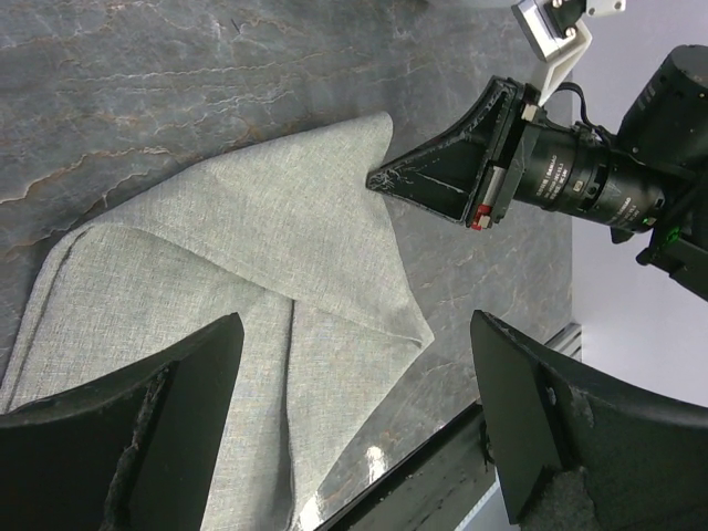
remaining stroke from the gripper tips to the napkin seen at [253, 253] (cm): 11
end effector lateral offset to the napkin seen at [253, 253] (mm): left 68
